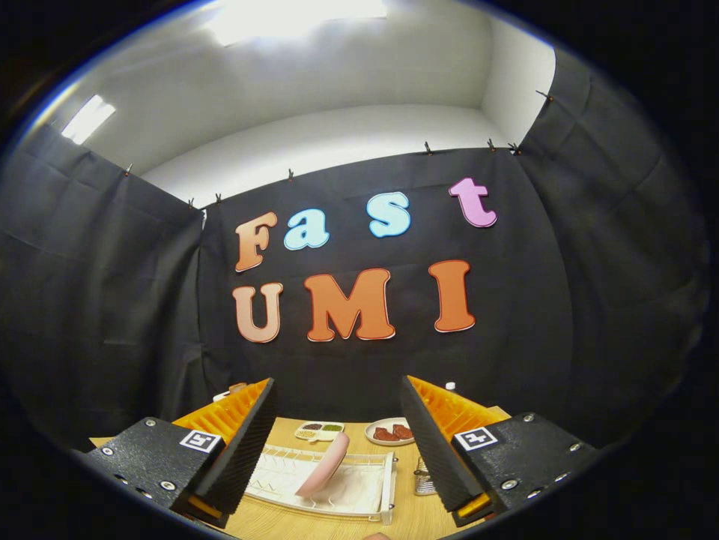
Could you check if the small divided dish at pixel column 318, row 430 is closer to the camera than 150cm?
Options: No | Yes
Yes

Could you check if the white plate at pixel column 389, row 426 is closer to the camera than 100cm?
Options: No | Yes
Yes

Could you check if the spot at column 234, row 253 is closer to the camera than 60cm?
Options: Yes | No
No

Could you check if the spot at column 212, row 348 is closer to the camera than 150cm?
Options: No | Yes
Yes

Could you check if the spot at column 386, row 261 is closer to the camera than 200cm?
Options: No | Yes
Yes

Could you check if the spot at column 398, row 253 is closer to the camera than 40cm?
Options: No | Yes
No

